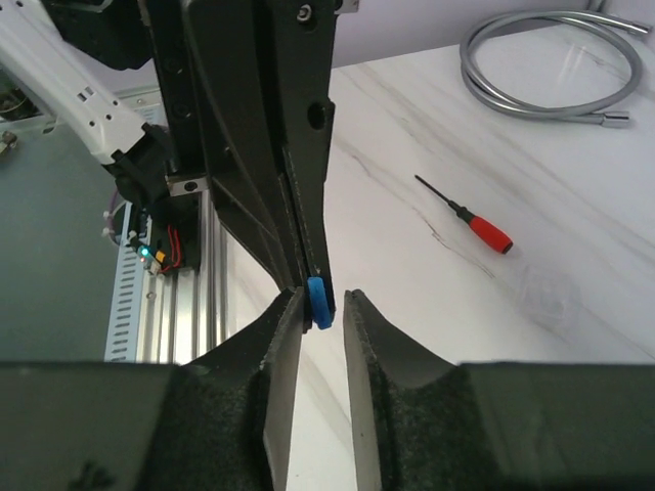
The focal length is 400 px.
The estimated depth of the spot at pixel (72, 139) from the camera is 70.7 cm.
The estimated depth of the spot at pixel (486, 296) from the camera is 47.5 cm.
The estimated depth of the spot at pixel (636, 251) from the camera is 48.1 cm.
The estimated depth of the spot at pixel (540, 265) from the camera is 48.6 cm.
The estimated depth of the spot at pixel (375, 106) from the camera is 66.1 cm.
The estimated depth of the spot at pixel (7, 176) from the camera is 67.5 cm.
